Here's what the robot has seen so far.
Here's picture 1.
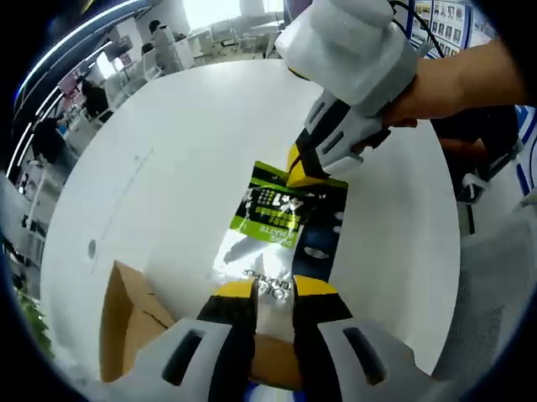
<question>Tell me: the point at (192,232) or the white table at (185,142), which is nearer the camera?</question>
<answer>point at (192,232)</answer>
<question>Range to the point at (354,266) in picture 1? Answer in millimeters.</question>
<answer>165</answer>
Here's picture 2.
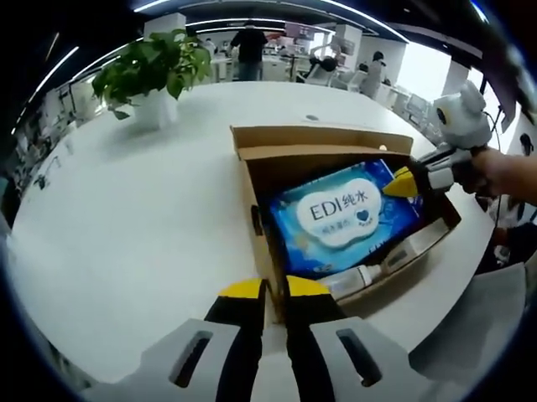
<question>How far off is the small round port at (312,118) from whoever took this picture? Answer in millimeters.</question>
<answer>499</answer>
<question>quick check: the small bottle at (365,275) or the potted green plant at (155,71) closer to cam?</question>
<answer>small bottle</answer>
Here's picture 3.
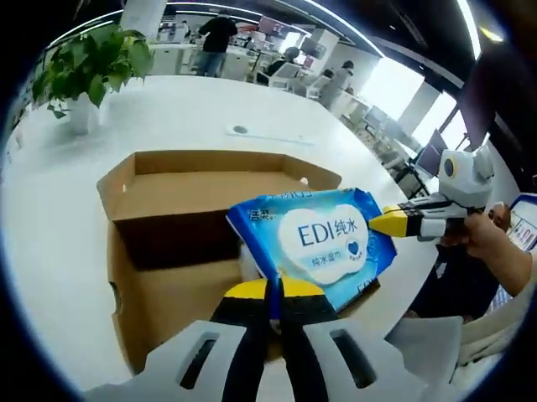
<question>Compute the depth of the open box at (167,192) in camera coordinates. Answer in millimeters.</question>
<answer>195</answer>
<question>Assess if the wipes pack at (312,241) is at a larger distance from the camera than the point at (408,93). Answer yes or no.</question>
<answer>no</answer>
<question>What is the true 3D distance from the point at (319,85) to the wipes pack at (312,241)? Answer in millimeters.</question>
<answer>3311</answer>
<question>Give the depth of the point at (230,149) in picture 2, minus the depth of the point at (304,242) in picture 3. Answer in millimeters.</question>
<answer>204</answer>
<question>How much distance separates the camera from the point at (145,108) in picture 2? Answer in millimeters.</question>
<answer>343</answer>
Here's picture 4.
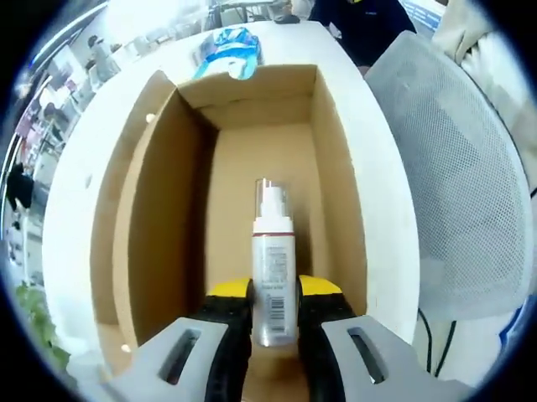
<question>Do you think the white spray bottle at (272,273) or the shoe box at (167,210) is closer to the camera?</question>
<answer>white spray bottle</answer>
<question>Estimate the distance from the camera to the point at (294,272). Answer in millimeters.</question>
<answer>105</answer>
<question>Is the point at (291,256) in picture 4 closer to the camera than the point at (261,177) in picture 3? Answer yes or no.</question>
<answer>yes</answer>
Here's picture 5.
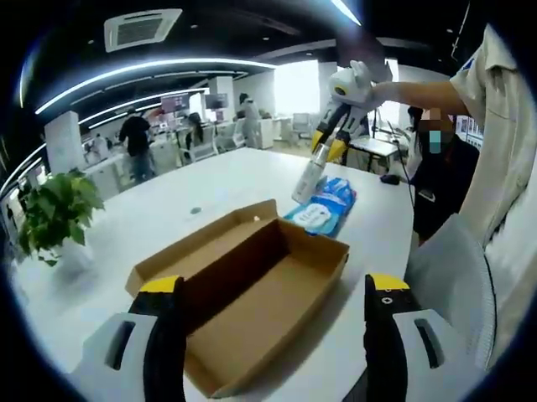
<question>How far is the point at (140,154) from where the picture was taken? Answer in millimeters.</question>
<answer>2018</answer>
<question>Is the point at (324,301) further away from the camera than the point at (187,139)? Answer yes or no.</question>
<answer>no</answer>
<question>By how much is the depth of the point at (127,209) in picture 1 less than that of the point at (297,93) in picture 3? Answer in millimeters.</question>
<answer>2528</answer>
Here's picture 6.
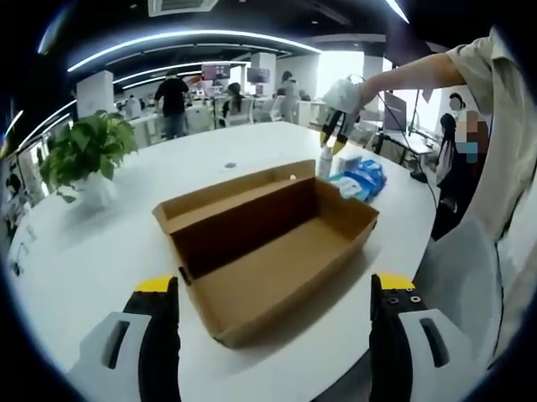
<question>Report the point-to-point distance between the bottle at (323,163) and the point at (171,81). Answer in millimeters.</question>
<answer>2654</answer>
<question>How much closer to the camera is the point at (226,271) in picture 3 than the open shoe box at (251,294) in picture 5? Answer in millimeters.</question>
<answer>67</answer>
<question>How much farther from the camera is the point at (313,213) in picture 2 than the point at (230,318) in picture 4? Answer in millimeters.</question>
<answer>125</answer>
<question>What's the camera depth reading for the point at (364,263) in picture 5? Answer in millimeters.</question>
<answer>329</answer>
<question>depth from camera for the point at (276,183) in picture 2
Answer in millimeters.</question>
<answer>209</answer>
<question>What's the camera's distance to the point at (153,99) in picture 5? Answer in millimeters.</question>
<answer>4240</answer>
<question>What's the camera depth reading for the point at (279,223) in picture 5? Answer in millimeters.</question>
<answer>343</answer>
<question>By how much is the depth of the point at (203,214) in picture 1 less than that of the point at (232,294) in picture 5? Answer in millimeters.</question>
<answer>73</answer>
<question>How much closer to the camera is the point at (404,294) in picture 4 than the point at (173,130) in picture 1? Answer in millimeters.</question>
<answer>163</answer>
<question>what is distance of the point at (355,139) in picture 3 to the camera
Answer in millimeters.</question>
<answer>828</answer>
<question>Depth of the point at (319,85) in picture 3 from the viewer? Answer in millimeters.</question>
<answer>2611</answer>
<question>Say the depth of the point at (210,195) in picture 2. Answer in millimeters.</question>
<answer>259</answer>
